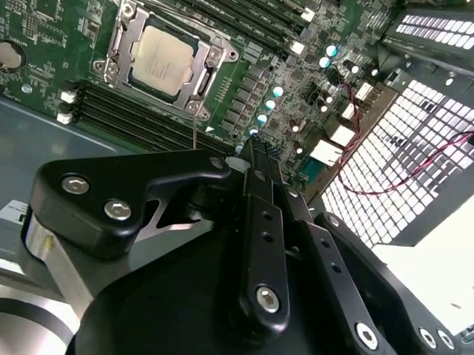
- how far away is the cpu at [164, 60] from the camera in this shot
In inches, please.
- about 9 inches
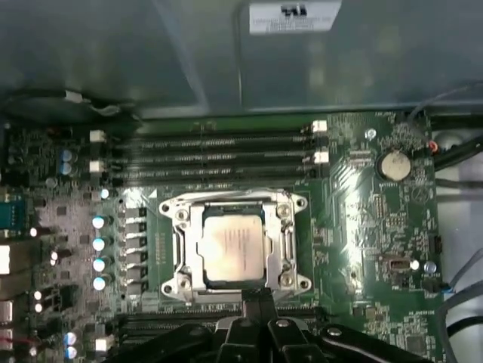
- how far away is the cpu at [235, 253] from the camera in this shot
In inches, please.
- about 8 inches
